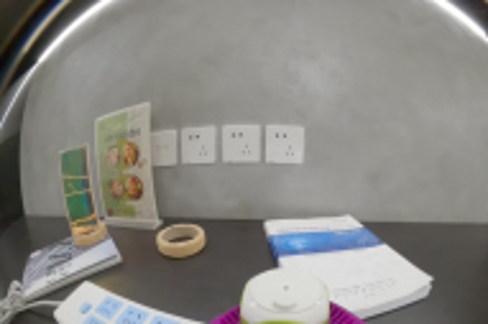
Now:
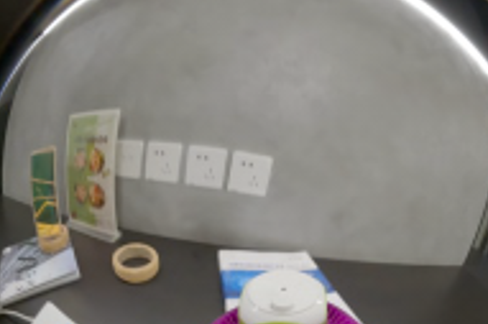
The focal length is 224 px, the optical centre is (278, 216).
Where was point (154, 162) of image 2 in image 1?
[190, 146]
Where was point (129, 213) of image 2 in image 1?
[168, 200]
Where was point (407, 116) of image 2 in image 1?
[418, 76]
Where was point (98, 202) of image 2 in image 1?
[136, 193]
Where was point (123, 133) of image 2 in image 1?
[155, 126]
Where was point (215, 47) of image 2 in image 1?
[231, 37]
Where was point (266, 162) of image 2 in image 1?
[299, 131]
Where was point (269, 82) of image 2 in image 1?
[288, 61]
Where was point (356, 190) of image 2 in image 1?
[386, 149]
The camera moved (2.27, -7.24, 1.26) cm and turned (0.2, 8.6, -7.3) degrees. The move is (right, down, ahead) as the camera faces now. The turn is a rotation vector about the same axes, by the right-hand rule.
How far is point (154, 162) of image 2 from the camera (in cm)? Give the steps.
In image 1: (190, 146)
Lens distortion: too large to triangulate
Estimated depth: about 44.2 cm
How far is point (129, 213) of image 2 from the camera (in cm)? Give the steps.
In image 1: (168, 200)
Lens distortion: too large to triangulate
Estimated depth: about 47.5 cm
